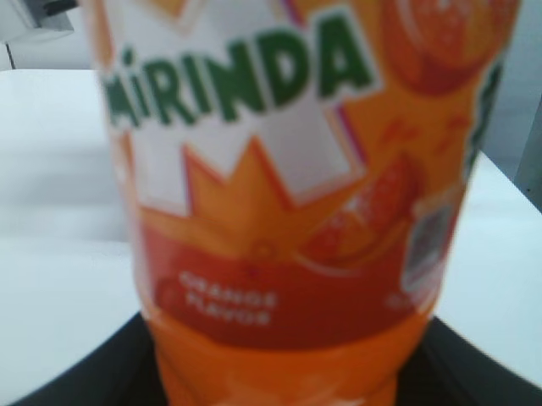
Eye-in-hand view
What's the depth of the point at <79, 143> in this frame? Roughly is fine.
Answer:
About 41 cm from the camera.
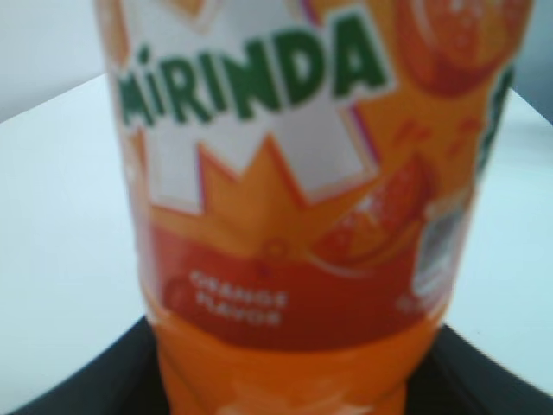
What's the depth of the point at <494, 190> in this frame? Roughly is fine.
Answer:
About 31 cm from the camera.
